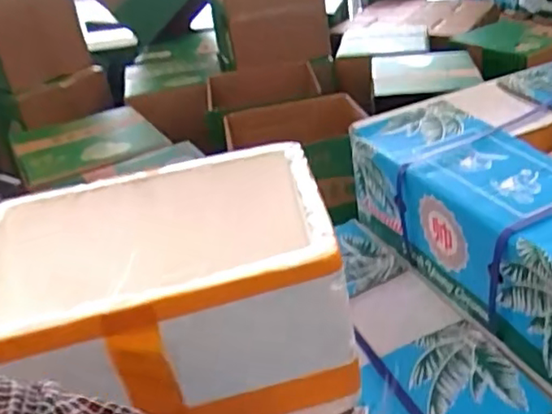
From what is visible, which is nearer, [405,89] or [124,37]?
[405,89]

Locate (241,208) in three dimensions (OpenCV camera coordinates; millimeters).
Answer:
(-38, 1, 734)

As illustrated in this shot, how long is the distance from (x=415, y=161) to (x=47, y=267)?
442mm

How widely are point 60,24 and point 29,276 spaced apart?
119.1 cm

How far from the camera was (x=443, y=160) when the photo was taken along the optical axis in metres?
0.733

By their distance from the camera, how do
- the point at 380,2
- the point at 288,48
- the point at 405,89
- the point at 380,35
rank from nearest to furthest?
the point at 405,89 < the point at 288,48 < the point at 380,35 < the point at 380,2

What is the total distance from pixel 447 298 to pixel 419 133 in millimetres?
229

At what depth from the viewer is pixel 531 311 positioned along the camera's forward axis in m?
0.587

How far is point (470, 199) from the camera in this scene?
2.106 ft

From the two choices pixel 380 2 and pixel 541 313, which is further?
pixel 380 2

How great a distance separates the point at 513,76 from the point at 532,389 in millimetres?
529

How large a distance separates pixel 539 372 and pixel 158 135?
943 mm

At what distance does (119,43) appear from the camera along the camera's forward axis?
6.475ft

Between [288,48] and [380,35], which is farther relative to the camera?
[380,35]

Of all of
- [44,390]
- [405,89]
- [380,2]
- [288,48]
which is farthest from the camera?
[380,2]

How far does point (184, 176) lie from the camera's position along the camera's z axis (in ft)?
2.415

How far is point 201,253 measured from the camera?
0.748m

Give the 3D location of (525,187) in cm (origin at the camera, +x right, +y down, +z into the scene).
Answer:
(28.2, -2.1, 65.0)

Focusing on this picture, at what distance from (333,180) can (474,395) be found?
587 millimetres

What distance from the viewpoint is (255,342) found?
601 mm

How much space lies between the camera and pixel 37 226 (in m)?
0.732

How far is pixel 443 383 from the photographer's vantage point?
0.631 meters

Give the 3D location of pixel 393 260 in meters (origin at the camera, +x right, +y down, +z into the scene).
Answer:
(0.163, 0.074, 0.828)
